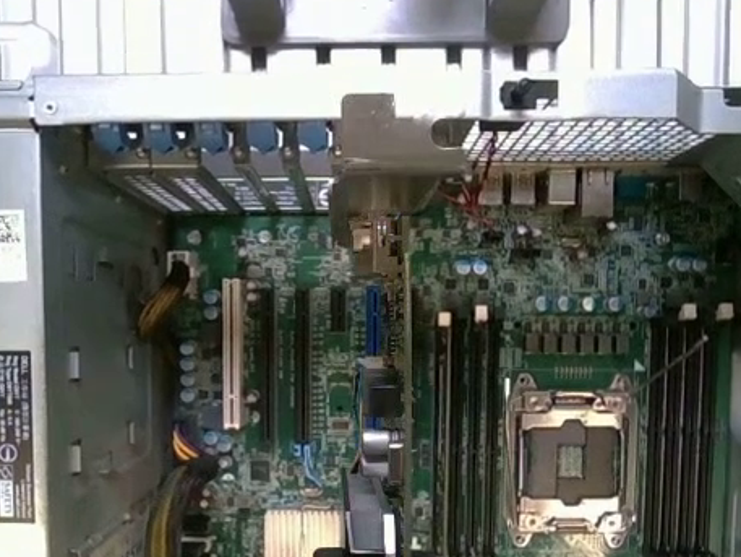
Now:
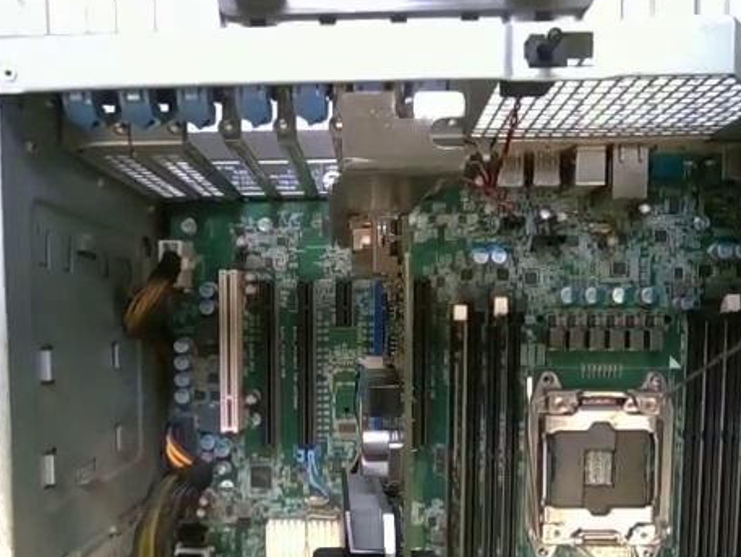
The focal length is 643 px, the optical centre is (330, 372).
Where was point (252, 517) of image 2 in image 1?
[251, 508]
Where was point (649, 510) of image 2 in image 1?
[616, 500]
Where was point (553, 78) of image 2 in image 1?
[524, 118]
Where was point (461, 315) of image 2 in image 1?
[445, 322]
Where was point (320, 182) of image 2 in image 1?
[316, 198]
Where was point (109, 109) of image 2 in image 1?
[132, 136]
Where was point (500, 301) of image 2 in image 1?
[480, 308]
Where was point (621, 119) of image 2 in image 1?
[588, 147]
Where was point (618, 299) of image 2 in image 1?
[588, 307]
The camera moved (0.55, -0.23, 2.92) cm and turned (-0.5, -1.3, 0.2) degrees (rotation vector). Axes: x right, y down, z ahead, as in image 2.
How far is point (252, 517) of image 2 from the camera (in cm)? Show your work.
Same point in image 1: (251, 508)
Lens distortion: small
Without the rotation = (251, 508) rotated by (0.5, 1.3, -0.2) degrees = (266, 502)
Parallax in y = 502 - 517 = -15 px
Pixels from centre = 502 - 372 = 130 px
Depth = (focal length * move down - pixels from centre * move ahead) / parallax = (643 * (-0.23) - 130 * 2.92) / (-15) = (-147.89 - 379.6) / (-15) = -527.49 / (-15) = 35.2 cm
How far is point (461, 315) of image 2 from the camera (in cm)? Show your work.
Same point in image 1: (445, 322)
Lens distortion: small
Without the rotation = (445, 322) rotated by (0.5, 1.3, -0.2) degrees = (460, 316)
Parallax in x = 460 - 461 = -1 px, too small to triangulate
Estimated depth ~ 31.9 cm
